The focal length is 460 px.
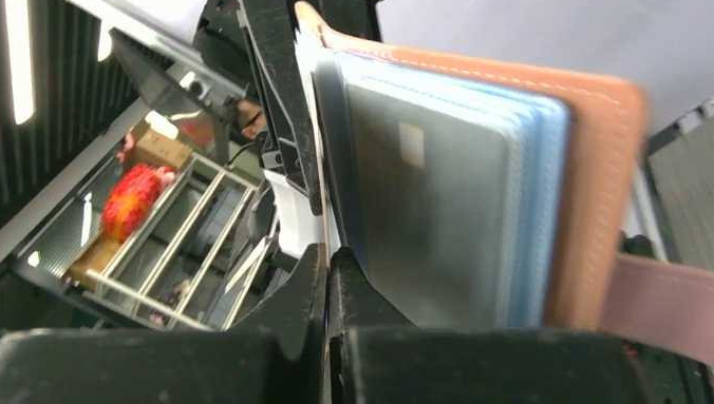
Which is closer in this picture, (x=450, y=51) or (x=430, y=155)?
(x=430, y=155)

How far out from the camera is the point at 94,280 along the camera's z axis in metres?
3.55

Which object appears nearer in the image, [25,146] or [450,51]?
[450,51]

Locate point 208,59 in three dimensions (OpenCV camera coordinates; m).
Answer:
(-0.108, -0.104, 0.327)

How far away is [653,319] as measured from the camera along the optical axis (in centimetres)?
10.1

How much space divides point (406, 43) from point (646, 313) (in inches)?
23.88

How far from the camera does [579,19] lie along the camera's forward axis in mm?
578

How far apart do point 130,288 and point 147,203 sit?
2.373ft

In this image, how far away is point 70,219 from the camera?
392.1cm

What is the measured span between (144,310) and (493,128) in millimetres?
4063

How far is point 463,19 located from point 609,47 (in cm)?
19.0

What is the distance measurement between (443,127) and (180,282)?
13.461 ft

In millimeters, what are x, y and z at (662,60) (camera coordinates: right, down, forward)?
(387, -179, 589)

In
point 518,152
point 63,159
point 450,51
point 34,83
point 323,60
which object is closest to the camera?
point 518,152

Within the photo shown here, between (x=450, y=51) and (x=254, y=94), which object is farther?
(x=450, y=51)

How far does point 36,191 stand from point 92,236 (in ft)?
2.13

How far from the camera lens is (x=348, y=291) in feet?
0.33

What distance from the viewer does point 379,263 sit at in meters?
0.15

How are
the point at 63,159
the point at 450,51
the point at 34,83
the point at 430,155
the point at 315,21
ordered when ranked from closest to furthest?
the point at 430,155 < the point at 315,21 < the point at 450,51 < the point at 34,83 < the point at 63,159

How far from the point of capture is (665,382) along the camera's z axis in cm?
40.9

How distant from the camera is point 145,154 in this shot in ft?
13.39

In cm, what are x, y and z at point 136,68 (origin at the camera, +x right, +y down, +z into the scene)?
(-33.4, -20.3, 67.3)

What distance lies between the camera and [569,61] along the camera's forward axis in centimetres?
61.8
